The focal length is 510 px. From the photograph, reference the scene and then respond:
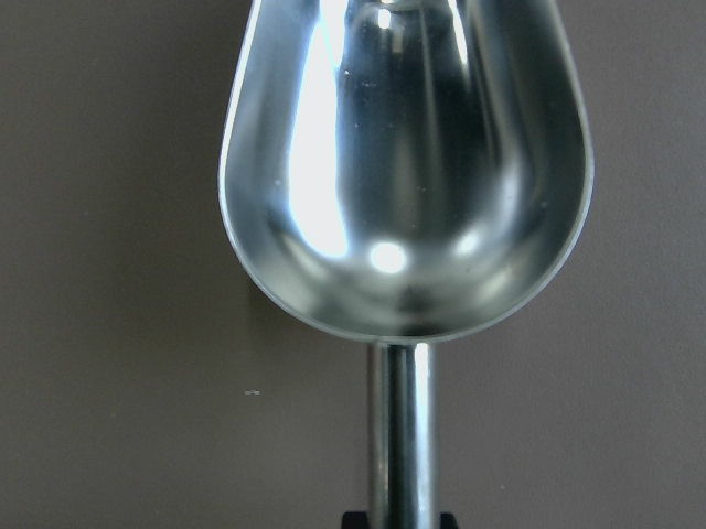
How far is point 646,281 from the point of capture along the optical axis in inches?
6.81

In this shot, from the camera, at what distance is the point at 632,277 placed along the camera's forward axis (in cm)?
17.4

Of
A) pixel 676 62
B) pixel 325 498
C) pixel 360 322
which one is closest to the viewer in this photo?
pixel 360 322

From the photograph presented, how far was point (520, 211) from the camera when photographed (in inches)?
5.47

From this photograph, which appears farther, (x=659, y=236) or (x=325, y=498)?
(x=325, y=498)

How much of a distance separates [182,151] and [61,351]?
96 millimetres

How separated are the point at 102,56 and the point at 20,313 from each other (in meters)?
0.110

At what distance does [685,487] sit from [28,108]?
28.4cm

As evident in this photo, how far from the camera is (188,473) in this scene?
200mm

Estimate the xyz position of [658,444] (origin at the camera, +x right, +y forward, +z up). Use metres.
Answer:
(0.104, 0.174, -0.062)

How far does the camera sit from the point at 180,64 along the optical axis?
0.197m

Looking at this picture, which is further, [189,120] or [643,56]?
[189,120]

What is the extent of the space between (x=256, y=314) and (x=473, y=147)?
102 mm

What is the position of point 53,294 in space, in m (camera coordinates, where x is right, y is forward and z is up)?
(-0.122, 0.207, -0.013)

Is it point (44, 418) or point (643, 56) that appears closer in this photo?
point (643, 56)

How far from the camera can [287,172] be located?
0.467ft

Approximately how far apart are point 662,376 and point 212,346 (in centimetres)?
16.2

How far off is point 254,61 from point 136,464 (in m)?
0.162

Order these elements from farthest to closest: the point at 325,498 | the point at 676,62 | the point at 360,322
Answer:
1. the point at 325,498
2. the point at 676,62
3. the point at 360,322

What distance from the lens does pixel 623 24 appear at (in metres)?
0.172

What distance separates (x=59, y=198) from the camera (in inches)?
8.10

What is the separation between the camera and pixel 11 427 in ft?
0.695

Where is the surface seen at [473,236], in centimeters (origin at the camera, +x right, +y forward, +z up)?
(3.2, 13.8, 0.7)
